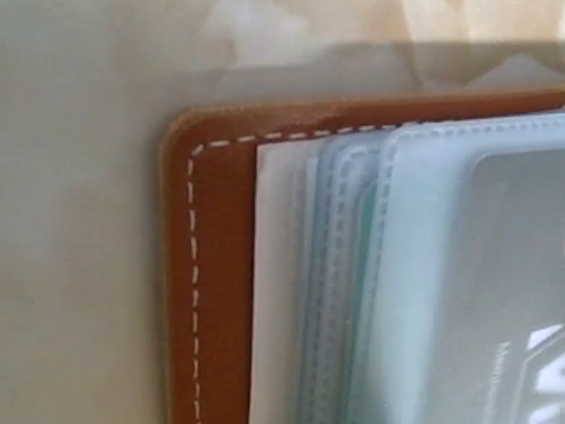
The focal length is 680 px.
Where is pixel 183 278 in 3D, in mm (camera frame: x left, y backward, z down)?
(10, -71, 7)

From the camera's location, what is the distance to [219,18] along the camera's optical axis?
0.226 feet

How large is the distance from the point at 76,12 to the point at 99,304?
2.9cm

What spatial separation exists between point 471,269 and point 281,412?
1.18 inches

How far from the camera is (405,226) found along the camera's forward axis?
77mm

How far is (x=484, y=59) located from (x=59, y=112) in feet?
0.18

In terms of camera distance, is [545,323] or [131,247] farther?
[545,323]

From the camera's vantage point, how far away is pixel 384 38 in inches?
3.17

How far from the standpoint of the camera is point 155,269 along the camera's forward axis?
0.241ft

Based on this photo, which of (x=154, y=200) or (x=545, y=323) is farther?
(x=545, y=323)

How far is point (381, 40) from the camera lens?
80 millimetres

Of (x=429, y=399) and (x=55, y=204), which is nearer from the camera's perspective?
(x=55, y=204)

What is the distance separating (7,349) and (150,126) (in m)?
0.03

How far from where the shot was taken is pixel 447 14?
85 mm

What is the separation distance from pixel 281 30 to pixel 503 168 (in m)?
0.03

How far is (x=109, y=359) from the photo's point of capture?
74 millimetres

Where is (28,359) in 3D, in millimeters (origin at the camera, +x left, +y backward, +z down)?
(25, -69, 15)

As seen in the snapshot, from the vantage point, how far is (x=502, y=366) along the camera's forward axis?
0.315 feet

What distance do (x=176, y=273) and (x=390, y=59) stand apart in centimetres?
3.6

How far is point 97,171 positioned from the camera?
0.220ft

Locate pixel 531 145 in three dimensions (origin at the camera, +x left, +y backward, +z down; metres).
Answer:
(-0.031, -0.084, -0.008)
